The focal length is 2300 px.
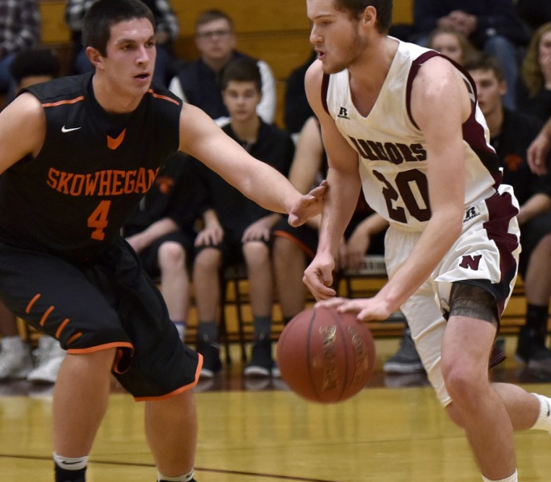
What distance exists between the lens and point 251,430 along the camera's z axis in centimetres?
1144

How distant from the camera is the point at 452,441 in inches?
422

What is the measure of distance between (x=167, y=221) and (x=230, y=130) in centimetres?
76

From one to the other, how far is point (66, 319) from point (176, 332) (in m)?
0.78

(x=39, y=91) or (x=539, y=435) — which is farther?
(x=539, y=435)

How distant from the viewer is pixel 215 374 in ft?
48.9

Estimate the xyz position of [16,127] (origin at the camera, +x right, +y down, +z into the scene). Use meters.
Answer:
(-0.83, -0.36, 7.34)

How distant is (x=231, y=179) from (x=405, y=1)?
13.5 meters

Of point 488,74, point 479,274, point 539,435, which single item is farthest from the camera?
point 488,74

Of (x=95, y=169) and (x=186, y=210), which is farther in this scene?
(x=186, y=210)

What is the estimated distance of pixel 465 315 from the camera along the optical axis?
6.73 meters

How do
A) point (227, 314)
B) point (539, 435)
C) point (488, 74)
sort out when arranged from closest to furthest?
point (539, 435), point (488, 74), point (227, 314)

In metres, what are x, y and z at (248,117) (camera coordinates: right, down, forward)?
(-0.18, -0.81, 15.02)

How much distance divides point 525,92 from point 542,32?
2.88ft

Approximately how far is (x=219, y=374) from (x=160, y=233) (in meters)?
1.03

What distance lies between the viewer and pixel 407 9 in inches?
825

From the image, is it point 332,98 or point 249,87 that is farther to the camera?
point 249,87

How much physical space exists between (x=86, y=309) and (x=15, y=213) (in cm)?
63

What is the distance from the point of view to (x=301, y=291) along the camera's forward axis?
14810mm

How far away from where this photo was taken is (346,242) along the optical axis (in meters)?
15.0

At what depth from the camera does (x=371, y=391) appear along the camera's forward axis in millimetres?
13513

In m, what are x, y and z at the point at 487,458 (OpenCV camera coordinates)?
(0.62, 0.64, 6.74)

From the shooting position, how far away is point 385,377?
14420mm
